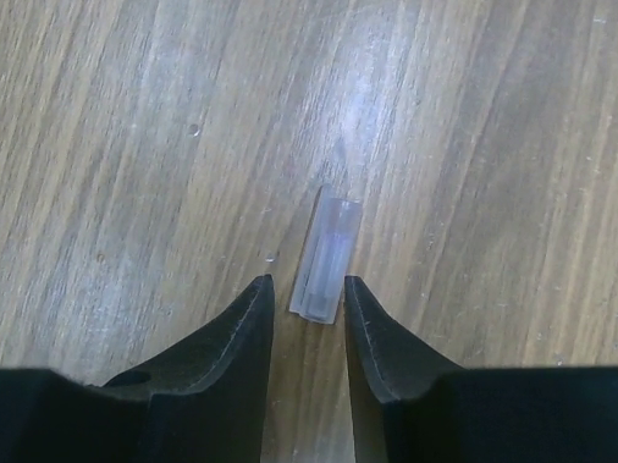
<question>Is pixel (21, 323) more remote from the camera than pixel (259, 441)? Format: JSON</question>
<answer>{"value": true}</answer>
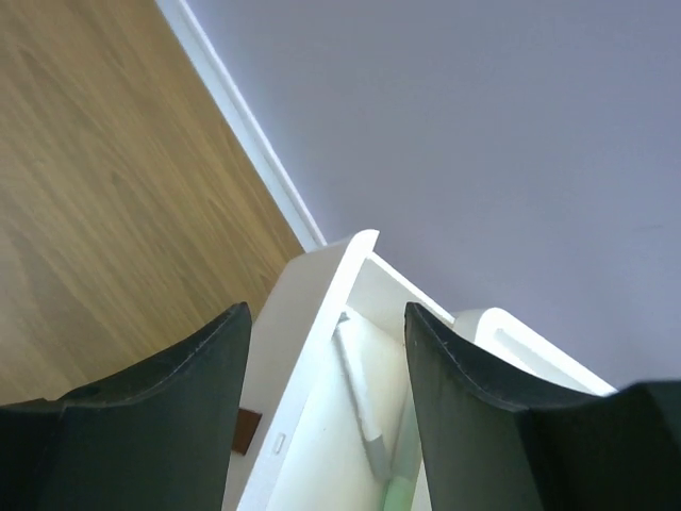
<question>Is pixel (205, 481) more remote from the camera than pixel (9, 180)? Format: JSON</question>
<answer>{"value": false}</answer>
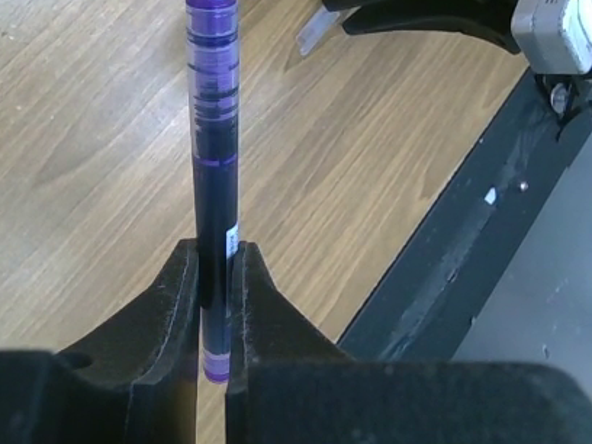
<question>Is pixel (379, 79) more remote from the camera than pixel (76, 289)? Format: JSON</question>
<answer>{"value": true}</answer>
